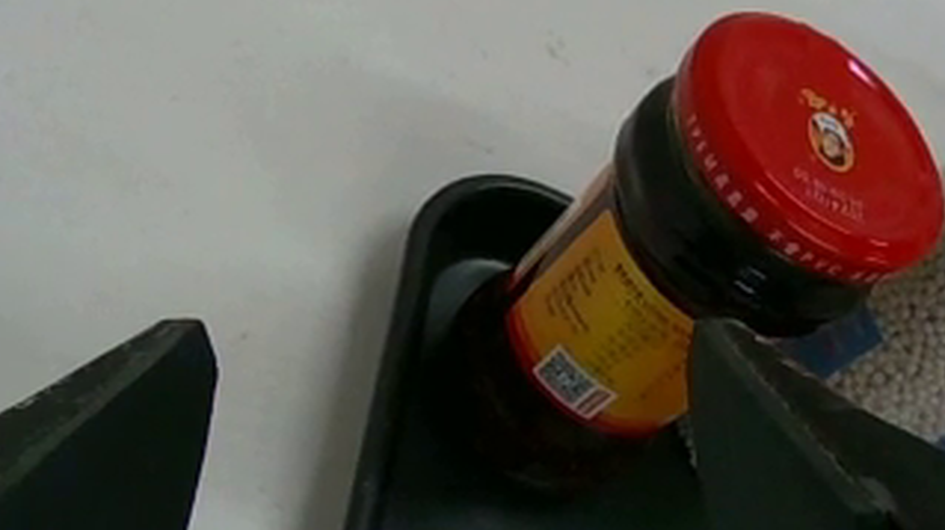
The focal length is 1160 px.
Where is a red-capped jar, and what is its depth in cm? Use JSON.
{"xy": [771, 185], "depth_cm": 22.4}
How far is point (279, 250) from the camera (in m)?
0.329
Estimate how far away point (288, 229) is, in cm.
33.4
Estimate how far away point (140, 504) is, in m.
0.122
